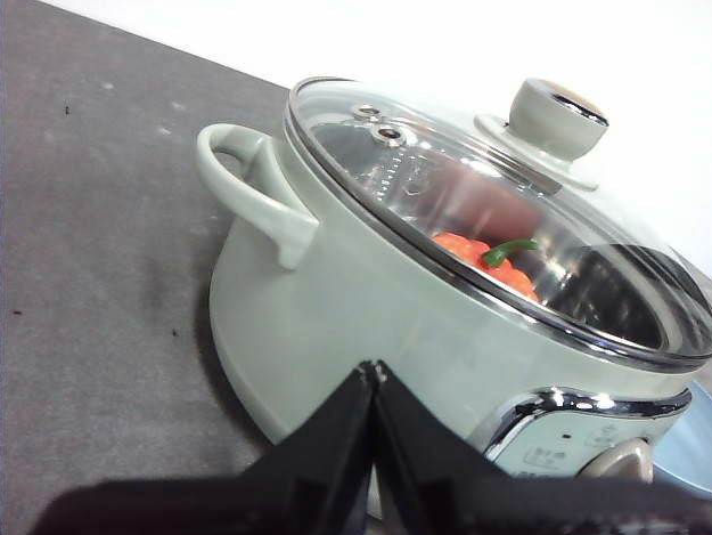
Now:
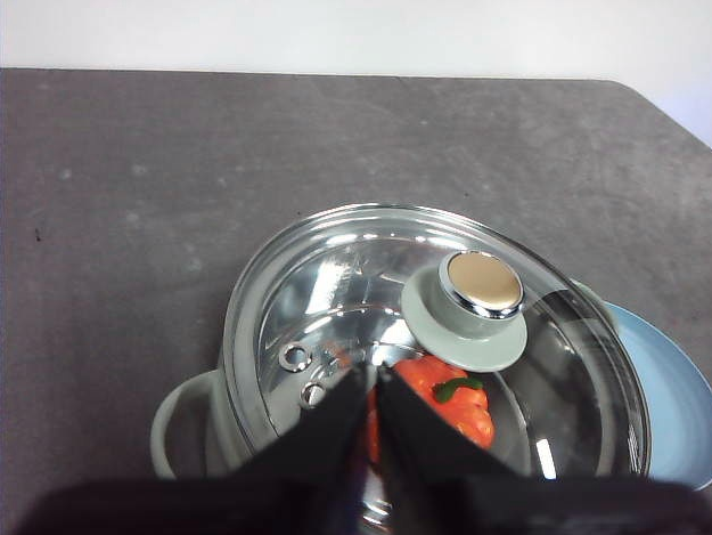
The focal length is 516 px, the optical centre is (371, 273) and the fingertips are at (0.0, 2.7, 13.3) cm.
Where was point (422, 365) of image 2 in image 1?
[466, 239]
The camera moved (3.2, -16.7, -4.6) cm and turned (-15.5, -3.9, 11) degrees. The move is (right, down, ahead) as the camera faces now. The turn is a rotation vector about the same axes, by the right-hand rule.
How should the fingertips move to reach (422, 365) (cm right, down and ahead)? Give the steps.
Match in image 1: (466, 239)
Lens distortion: small
Corrected for the turn = (466, 239) rotated by (15.5, 3.9, -11) degrees = (487, 69)
Parallax in y = 69 - 365 = -296 px
Pixels from centre = 69 - 273 = -204 px
Depth = (focal length × move down - pixels from centre × move ahead) / parallax = (516 × (-16.7) - (-204) × (-4.6)) / (-296) = (-8617.2 - 938.4) / (-296) = -9555.6 / (-296) = 32.3 cm
Right of the camera = (x - centre x) × depth / focal length = (422 - 371) × 32.3 / 516 = 3.2 cm
Down from the camera = (y - centre y) × depth / focal length = (365 - 273) × 32.3 / 516 = 5.8 cm
From the fingertips = (right, down, depth) - fingertips = (3.2, 5.8, 32.3) - (0.0, 2.7, 13.3) = (3.2, 3.1, 19.0) cm
If I closed now, would that point be between the fingertips? no
